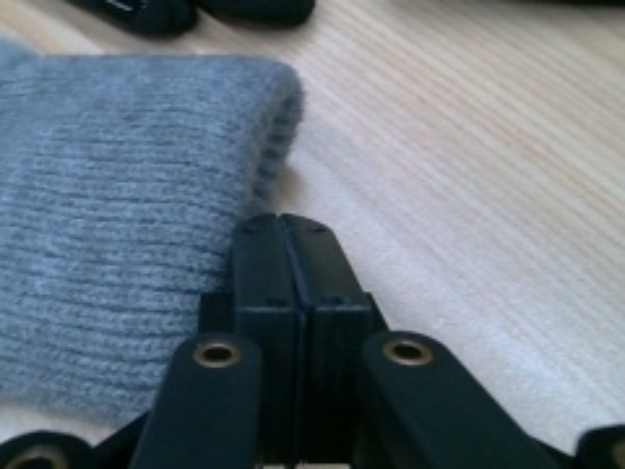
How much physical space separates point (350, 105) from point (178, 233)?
0.07 metres

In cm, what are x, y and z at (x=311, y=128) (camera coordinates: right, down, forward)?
(-0.1, -2.7, 14.7)

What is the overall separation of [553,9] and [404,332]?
0.422 feet

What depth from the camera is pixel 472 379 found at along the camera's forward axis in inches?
2.66

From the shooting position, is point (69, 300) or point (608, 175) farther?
point (608, 175)

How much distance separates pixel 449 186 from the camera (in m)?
0.14

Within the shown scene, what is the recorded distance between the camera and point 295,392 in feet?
0.25

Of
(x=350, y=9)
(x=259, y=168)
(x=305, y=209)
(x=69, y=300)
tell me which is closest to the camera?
(x=69, y=300)

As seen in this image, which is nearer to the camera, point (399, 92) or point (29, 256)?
point (29, 256)

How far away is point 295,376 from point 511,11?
13.2 centimetres

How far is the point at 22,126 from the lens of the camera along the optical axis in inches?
4.79

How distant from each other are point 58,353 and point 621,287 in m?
0.12

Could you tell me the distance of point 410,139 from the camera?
0.15 meters

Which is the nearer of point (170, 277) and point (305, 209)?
point (170, 277)

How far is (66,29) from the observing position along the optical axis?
0.524 ft

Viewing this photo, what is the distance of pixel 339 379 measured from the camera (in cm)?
7.7

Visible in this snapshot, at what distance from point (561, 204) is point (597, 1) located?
2.62 inches

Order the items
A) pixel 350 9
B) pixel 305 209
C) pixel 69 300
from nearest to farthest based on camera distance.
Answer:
pixel 69 300
pixel 305 209
pixel 350 9

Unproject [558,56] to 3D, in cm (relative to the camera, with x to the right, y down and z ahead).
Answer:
(6.4, -4.7, 15.8)

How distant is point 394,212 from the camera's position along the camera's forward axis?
0.453ft

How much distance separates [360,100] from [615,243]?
6.8 centimetres

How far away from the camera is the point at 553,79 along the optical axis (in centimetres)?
15.5

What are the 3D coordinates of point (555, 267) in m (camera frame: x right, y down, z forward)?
(0.053, 0.007, 0.134)
